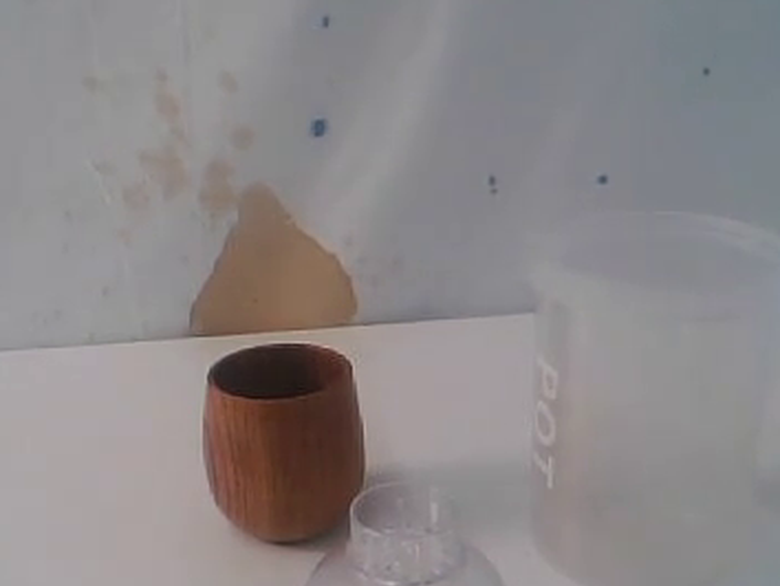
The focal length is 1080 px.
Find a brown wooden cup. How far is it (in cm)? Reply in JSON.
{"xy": [285, 459], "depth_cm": 47.5}
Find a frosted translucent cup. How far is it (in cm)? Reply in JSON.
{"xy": [662, 305], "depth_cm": 39.3}
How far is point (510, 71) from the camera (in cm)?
69.8
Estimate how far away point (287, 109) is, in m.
0.70
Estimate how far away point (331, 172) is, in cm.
72.0
